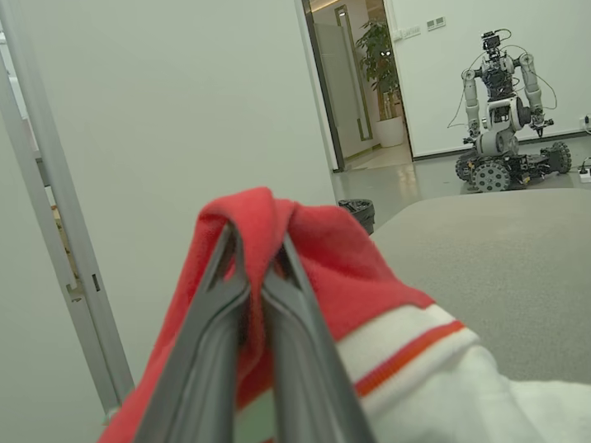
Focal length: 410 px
Operator: How far from the camera would you say the surface at (477, 298) is?
Robot: 25.3 inches.
Operator: Depth estimate for the surface at (287, 116), please.
Robot: 51.7 inches.
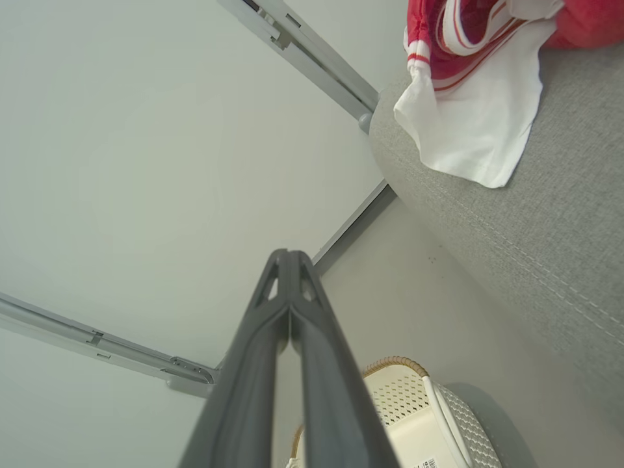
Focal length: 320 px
Operator: How far from the camera would you say the surface at (221, 47) is?
Robot: 25.2 inches.
Operator: Depth estimate for the surface at (59, 192), please.
Robot: 27.9 inches.
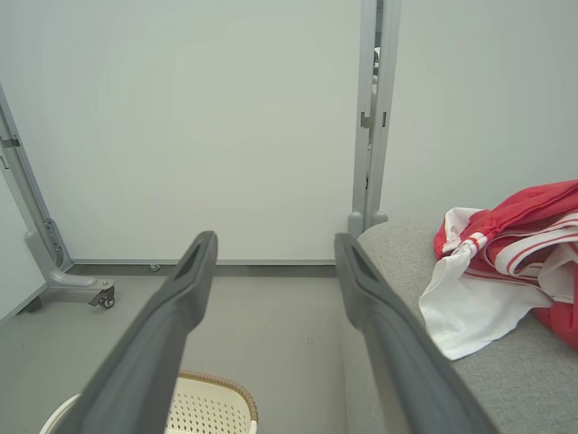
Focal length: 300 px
Operator: How far from the camera would you say the surface at (384, 330) is?
Robot: 2.9 inches.
Operator: Depth estimate for the surface at (14, 100), please.
Robot: 28.9 inches.
